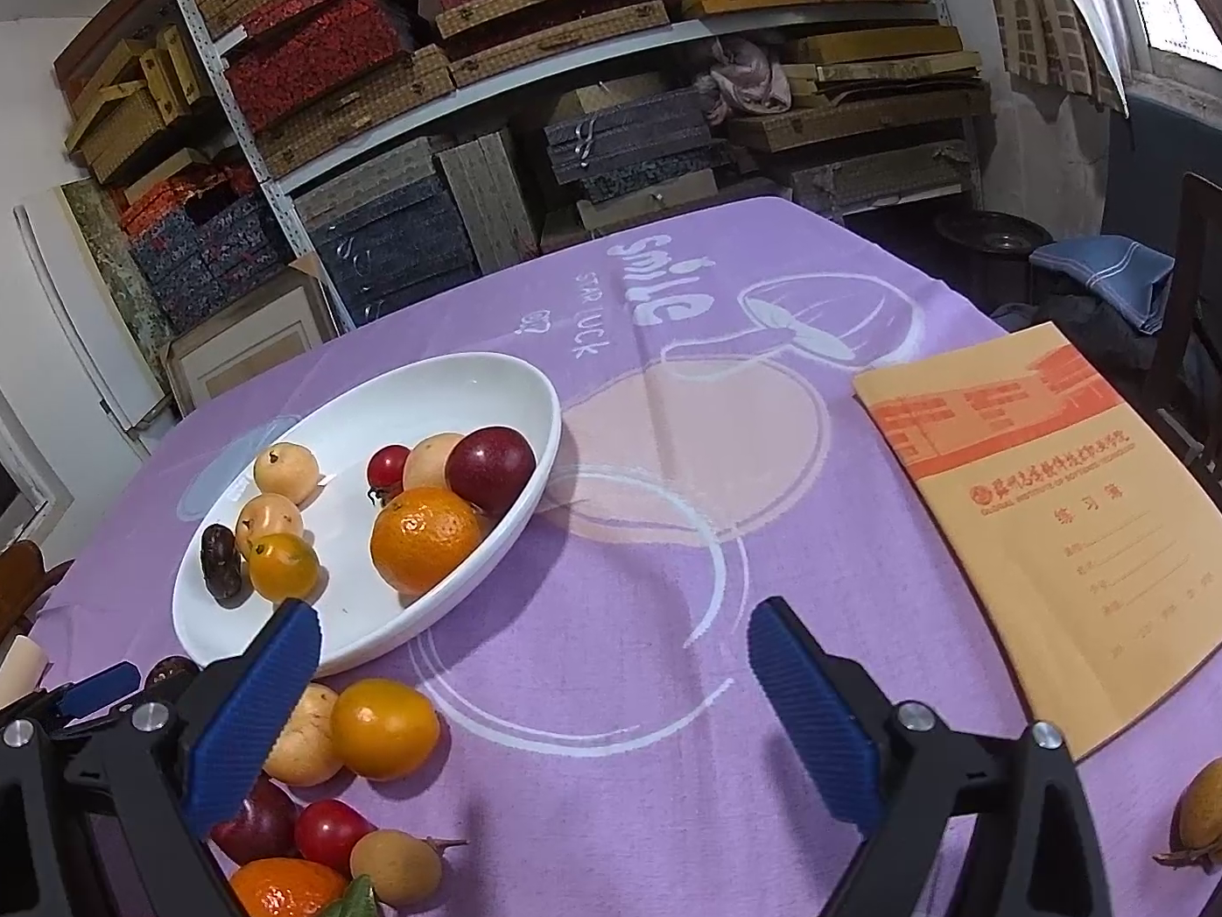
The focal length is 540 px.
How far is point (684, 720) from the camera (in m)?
0.157
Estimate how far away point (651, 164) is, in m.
1.131
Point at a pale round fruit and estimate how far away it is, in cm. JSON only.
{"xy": [285, 469], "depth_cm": 32.6}
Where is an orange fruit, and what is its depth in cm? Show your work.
Position in the image: (426, 533)
Edges: (380, 573), (462, 499)
Apparent size = sqrt((462 - 380)**2 + (573 - 499)**2) = 110 px
Physical size ~ 4.7 cm
Distance from the camera = focal length * physical size / apparent size = 540 * 4.7 / 110 = 23.1 cm
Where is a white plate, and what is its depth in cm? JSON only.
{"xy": [460, 391], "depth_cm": 35.7}
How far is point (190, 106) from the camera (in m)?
1.075
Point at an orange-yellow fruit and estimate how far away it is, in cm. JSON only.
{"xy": [382, 723], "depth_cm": 15.9}
